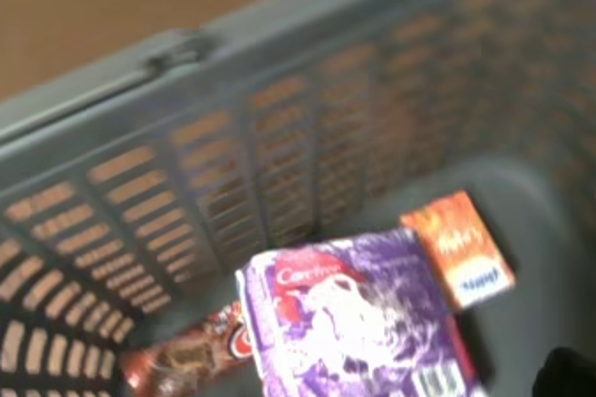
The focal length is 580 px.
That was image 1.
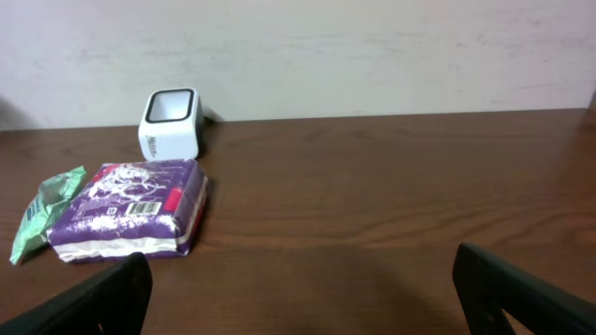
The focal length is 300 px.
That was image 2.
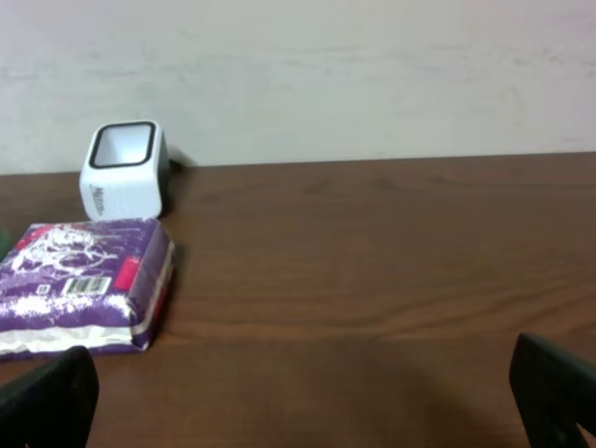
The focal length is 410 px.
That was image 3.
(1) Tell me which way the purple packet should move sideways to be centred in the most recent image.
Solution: right
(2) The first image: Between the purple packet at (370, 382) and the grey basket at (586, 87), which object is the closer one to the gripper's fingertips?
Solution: the purple packet
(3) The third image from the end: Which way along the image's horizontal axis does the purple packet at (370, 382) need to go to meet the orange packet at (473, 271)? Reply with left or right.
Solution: right
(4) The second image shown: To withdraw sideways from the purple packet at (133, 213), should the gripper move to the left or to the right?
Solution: right
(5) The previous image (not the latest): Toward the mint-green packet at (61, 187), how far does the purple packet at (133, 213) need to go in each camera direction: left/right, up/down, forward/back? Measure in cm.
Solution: 12.8cm left, 2.0cm up, 7.1cm forward
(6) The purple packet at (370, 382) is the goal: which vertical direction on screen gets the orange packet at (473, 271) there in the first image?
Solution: down
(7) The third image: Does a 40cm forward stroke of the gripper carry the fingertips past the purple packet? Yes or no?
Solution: yes
